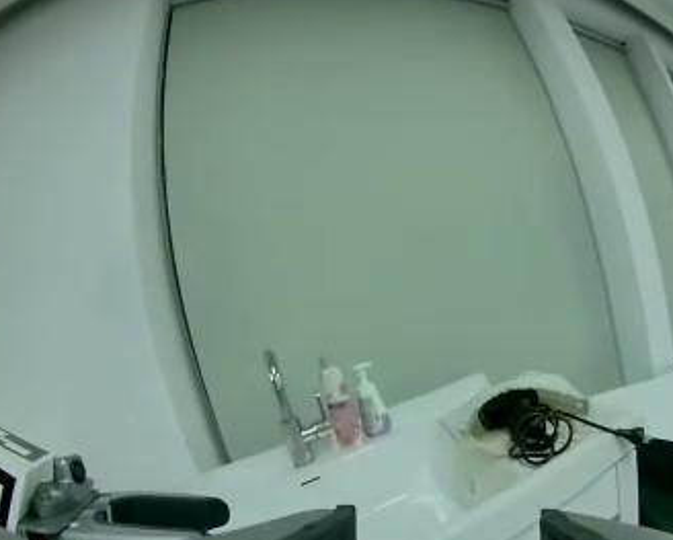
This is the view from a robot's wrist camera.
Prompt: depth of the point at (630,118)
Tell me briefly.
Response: Roughly 130.6 cm from the viewpoint.

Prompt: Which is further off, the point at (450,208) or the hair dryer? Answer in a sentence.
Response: The point at (450,208) is further away.

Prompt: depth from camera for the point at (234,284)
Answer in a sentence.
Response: It's about 91.6 cm away.

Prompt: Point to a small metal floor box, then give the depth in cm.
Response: I can't see the small metal floor box here.

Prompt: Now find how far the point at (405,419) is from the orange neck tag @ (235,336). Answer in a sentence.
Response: No orange neck tag in view, so I can't say.

